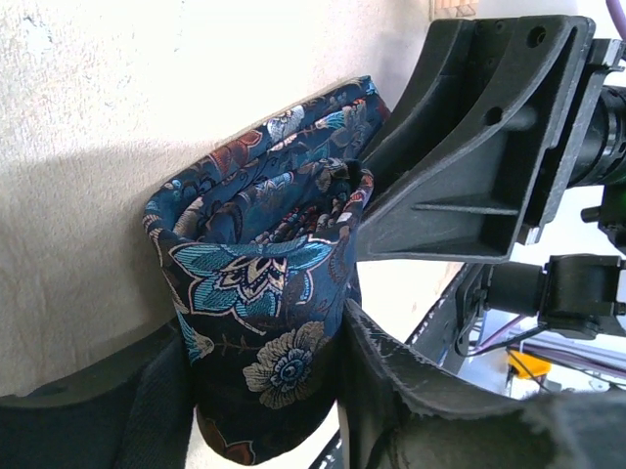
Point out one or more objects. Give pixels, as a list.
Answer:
- navy floral tie [268, 265]

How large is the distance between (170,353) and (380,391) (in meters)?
0.052

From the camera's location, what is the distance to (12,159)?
0.095m

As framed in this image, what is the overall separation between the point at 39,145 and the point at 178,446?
0.268ft

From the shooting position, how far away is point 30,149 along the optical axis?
98mm

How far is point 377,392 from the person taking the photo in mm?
77

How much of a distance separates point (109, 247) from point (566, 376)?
0.923 meters

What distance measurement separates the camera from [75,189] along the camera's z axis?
0.356ft

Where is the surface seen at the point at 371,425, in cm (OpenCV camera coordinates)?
(1.1, 3.6, 7.9)

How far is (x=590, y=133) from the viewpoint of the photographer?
0.659ft

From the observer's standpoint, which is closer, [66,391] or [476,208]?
[66,391]

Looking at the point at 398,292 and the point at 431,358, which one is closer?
the point at 398,292

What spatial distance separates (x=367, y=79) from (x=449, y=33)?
4.3 cm

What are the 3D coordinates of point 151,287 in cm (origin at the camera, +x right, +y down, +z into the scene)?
(-5.2, 1.7, 13.3)

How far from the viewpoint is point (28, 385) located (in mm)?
105

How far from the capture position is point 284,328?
107 mm

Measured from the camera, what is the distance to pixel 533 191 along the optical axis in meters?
0.196

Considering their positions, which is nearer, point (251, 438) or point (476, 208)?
point (251, 438)
